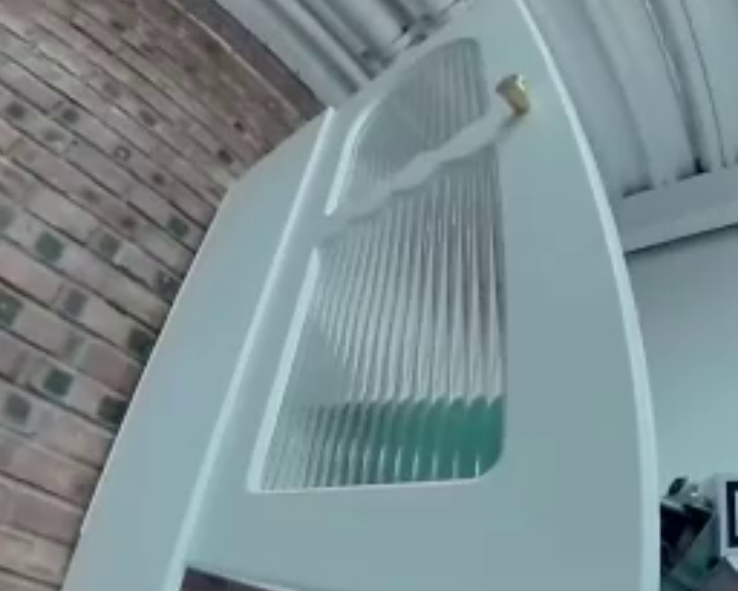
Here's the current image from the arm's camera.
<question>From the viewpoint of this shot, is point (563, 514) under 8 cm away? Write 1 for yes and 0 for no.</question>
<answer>0</answer>
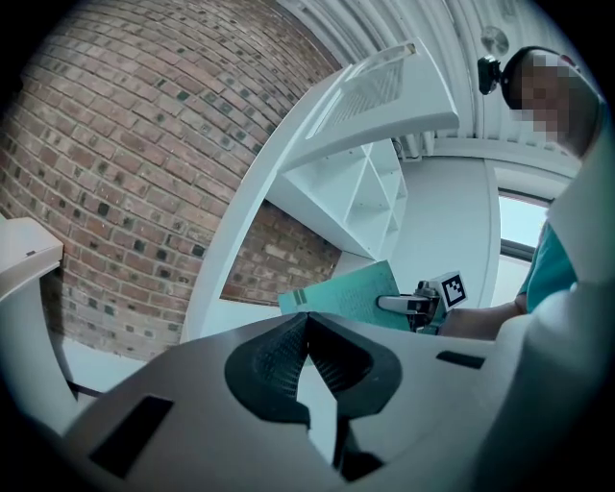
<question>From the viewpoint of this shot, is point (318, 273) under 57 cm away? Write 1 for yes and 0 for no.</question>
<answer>0</answer>
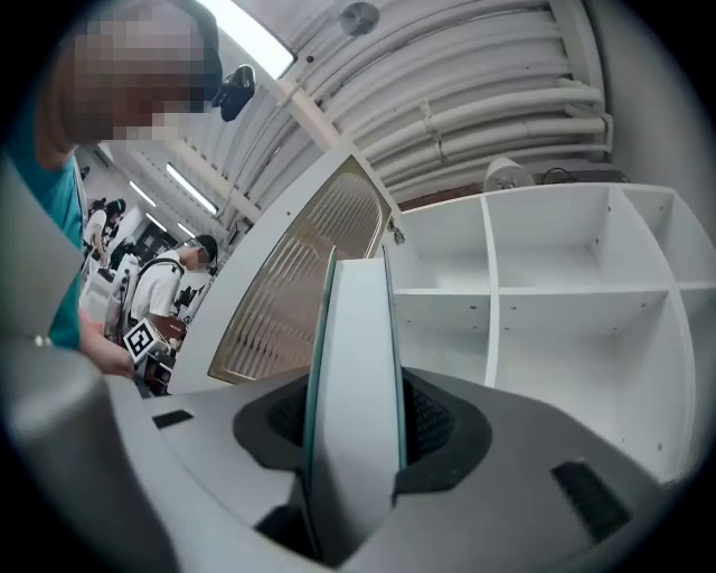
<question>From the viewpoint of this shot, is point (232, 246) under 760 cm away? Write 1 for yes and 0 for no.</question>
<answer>1</answer>
